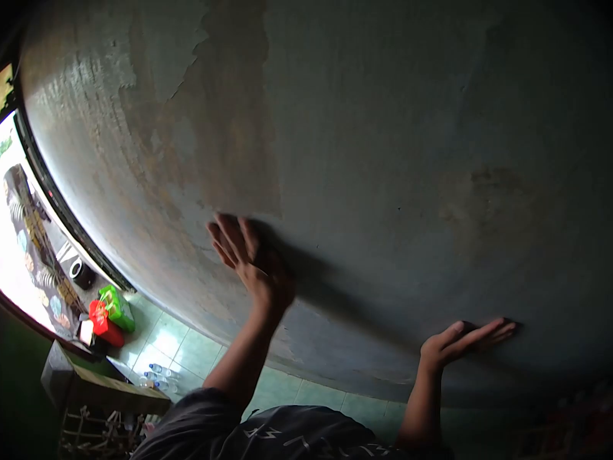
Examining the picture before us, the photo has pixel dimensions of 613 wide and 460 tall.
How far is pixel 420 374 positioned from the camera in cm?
33.3

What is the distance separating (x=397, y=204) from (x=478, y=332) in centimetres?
26.8

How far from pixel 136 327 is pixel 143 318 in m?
0.110

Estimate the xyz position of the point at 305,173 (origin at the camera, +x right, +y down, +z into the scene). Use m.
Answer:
(-0.001, -0.051, 0.206)

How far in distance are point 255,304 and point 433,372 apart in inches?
13.28

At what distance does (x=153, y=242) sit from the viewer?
0.507 m

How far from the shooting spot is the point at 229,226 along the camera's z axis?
29.7 cm

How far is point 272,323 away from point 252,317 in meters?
0.033

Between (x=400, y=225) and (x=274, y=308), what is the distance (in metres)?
0.224

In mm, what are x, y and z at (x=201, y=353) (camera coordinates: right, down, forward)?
(-741, 847, 1356)

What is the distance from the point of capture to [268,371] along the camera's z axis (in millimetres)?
1273

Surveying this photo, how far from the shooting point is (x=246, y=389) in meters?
0.346

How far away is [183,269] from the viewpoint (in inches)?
21.03

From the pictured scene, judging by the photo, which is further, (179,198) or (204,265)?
(204,265)

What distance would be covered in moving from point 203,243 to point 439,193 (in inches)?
14.36

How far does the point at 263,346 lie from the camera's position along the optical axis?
36.4 centimetres

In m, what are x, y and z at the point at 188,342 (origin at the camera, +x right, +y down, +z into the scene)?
(-0.842, 0.781, 1.382)

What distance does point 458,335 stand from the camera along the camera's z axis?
0.287 meters

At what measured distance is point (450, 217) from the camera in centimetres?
18.3

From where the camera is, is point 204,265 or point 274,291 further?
point 204,265
